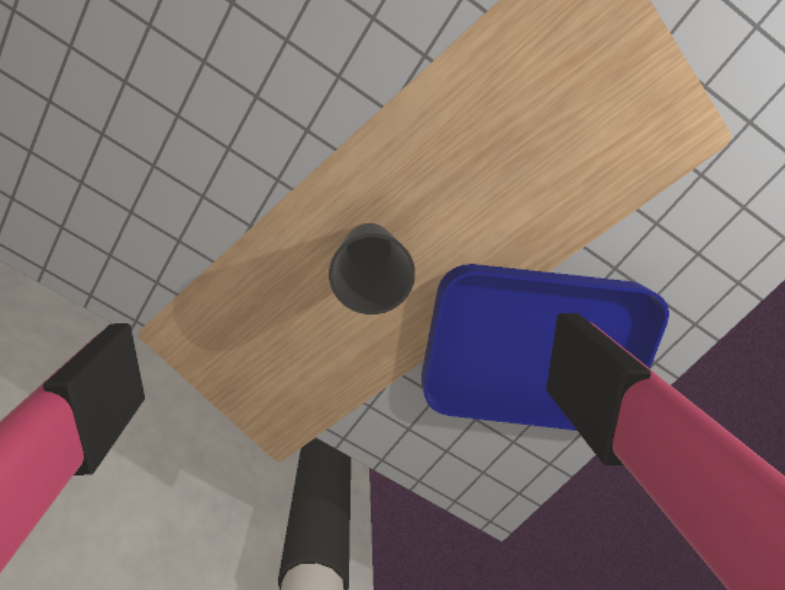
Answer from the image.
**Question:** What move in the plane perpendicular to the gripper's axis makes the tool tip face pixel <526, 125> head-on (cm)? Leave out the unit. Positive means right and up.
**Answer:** 16.4, 5.1

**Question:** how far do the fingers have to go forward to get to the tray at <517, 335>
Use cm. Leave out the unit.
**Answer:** 29.9

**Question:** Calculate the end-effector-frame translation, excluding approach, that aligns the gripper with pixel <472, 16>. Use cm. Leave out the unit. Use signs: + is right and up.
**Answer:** 10.9, 13.5

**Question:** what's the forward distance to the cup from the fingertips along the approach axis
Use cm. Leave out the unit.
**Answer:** 30.2

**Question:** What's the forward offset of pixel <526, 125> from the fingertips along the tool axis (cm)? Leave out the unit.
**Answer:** 30.5

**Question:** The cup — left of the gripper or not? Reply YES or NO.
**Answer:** NO

